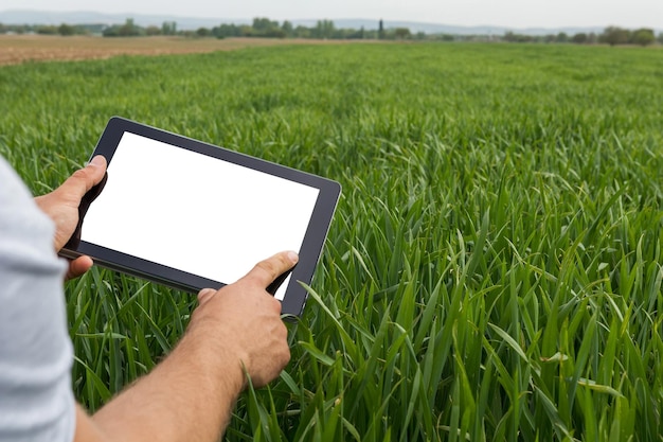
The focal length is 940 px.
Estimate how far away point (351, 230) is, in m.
1.178
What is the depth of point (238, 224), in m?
0.907
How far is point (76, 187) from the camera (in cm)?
90.4
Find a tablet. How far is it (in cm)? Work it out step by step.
Position in the image: (199, 212)
Opposite edges: (87, 195), (326, 233)
Apparent span = sqrt((326 - 87)**2 + (233 - 195)**2) = 242 px
Real span ~ 23.5 cm
Depth = focal length * real span / apparent span = 940 * 23.5 / 242 = 91.3 cm
